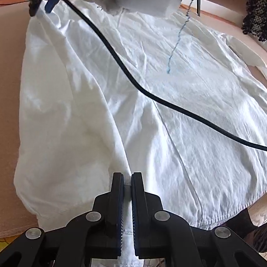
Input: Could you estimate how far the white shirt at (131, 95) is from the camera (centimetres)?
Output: 22.9 cm
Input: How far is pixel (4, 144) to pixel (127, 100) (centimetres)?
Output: 14.5 cm
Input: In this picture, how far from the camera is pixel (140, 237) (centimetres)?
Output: 7.1 cm
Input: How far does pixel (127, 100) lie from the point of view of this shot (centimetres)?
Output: 22.3 cm
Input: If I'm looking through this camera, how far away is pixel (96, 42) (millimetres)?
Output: 275 mm
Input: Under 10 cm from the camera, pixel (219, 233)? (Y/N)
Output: Y
